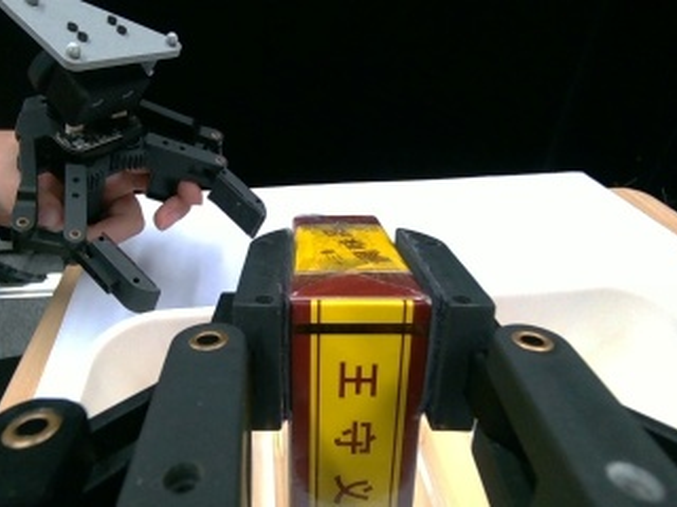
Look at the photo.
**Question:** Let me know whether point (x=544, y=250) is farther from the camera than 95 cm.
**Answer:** no

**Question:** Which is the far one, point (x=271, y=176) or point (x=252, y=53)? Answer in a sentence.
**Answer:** When point (x=271, y=176) and point (x=252, y=53) are compared by camera distance, the farther is point (x=271, y=176).

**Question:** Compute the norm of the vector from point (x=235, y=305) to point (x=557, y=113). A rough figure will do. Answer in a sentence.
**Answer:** The distance from point (x=235, y=305) to point (x=557, y=113) is 136 cm.

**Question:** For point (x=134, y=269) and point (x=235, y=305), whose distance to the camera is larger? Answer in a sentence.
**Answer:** Between point (x=134, y=269) and point (x=235, y=305), the greater distance from the camera belongs to point (x=134, y=269).

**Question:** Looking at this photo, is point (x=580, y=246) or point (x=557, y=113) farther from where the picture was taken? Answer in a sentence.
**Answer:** Of point (x=580, y=246) and point (x=557, y=113), the more remote from the camera is point (x=557, y=113).

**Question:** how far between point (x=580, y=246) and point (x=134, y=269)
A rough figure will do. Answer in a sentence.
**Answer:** From point (x=580, y=246) to point (x=134, y=269) it is 36 cm.

